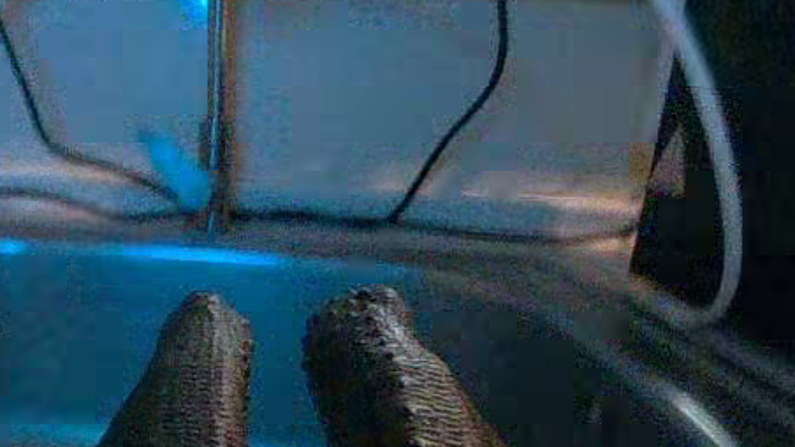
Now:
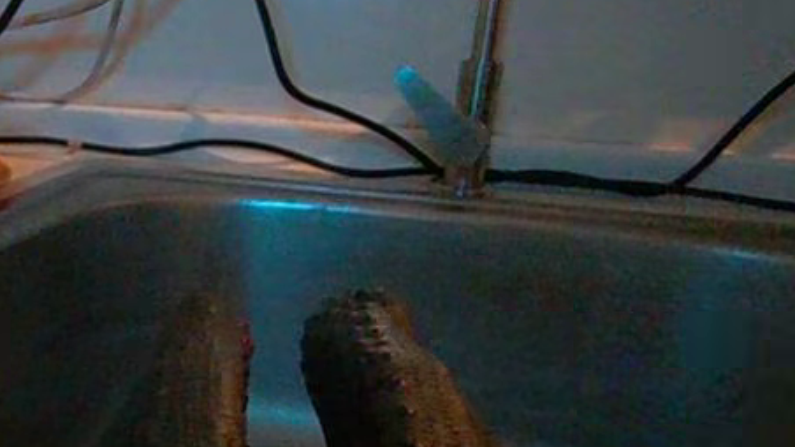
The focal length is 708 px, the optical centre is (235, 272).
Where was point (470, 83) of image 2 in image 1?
[208, 137]
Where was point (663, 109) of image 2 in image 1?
[371, 156]
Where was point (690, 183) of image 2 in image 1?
[400, 218]
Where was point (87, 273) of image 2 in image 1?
out of view
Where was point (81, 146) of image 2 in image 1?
out of view
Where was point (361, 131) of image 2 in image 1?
[127, 179]
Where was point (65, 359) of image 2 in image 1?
out of view
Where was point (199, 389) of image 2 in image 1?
on the gripper
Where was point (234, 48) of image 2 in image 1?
[13, 108]
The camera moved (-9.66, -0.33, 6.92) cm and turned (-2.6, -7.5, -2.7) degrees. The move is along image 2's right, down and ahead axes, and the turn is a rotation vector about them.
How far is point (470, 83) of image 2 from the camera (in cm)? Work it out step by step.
Same point in image 1: (208, 137)
Lens distortion: small
With the camera's turn undone = (208, 137) rotated by (2.6, 7.5, 2.7) degrees = (308, 104)
Shift in x = 308 - 470 = -162 px
Pixels from centre = 308 - 235 = 73 px
Depth = (focal length * move right - pixels from centre * move ahead) / shift = (708 * (-9.66) - 73 * 6.92) / (-162) = (-6839.28 - 505.16) / (-162) = -7344.44 / (-162) = 45.3 cm
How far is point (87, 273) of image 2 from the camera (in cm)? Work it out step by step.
Same point in image 1: out of view, so can't triangulate
Depth by eye: about 39.4 cm
